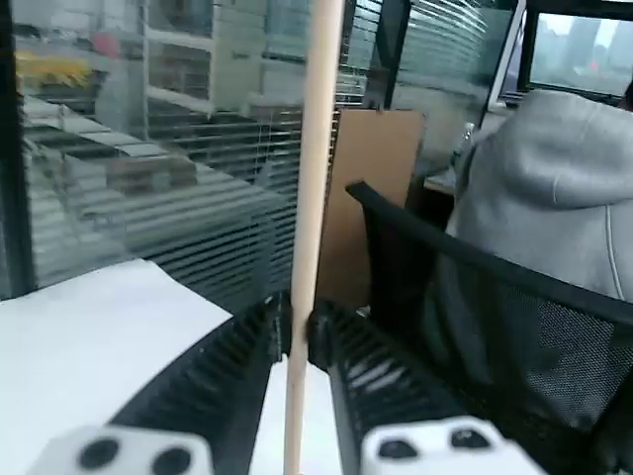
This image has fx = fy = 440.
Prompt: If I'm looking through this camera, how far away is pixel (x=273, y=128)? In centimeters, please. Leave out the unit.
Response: 94.7

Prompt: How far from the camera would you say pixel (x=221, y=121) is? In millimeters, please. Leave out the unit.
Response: 829

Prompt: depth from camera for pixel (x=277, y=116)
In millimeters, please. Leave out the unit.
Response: 948

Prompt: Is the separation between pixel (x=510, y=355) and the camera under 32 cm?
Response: no

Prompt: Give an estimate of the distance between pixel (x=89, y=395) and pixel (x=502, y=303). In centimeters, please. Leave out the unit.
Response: 51.5

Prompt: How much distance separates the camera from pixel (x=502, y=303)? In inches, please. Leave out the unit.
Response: 24.3

